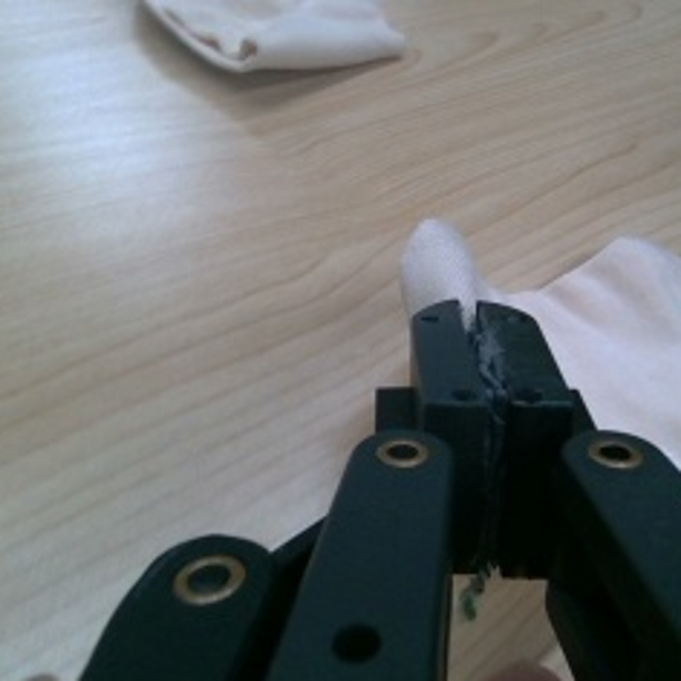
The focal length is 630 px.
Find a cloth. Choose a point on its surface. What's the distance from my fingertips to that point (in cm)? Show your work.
Where the fingertips would meet: at (463, 382), depth ≈ 11.2 cm
Cloth: at (255, 36), depth ≈ 22.4 cm
Ahead = object depth − fingertip depth = 22.4 − 11.2 = 11.2 cm
Right of the fingertips ≈ -6.4 cm
Down from the fingertips ≈ -11.8 cm
Total distance = √(ahead² + right² + down²) = √(11.2² + (-6.4)² + (-11.8)²) = 17.5 cm
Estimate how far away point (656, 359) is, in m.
0.183
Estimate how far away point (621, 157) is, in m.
0.259
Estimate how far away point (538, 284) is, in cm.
20.1
